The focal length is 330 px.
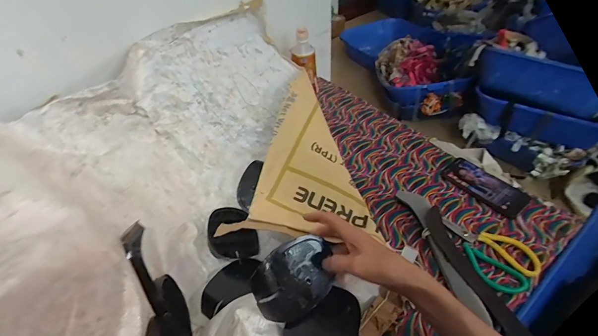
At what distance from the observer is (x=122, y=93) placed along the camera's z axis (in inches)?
23.90

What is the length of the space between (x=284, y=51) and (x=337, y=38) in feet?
6.381

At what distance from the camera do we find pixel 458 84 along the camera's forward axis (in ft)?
6.668

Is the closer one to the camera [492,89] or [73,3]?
[73,3]

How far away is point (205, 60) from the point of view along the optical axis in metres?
0.748

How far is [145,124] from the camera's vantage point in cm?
66.2

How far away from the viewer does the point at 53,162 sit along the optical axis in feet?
1.779

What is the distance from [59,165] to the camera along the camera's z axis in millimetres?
543

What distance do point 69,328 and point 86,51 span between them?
1.969 feet

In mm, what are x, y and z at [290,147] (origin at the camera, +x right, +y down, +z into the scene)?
(-17, -41, 676)

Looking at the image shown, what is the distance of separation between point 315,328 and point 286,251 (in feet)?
0.348

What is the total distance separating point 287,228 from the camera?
22.26 inches

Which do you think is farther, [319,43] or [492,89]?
[492,89]

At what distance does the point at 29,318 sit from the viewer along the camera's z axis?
197mm

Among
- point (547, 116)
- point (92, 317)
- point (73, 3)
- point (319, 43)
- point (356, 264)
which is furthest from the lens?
point (547, 116)

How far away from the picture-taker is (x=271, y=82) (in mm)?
816

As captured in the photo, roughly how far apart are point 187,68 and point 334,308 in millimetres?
555

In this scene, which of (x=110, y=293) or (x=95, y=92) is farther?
(x=95, y=92)

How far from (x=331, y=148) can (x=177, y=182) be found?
12.71 inches

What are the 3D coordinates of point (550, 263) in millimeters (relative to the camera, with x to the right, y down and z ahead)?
(452, 172, 590)

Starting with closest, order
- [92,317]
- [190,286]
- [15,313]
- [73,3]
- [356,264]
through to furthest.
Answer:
[15,313] → [92,317] → [356,264] → [190,286] → [73,3]

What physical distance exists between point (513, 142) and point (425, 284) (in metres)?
1.843

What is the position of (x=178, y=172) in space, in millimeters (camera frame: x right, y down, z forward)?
(-241, 9, 658)
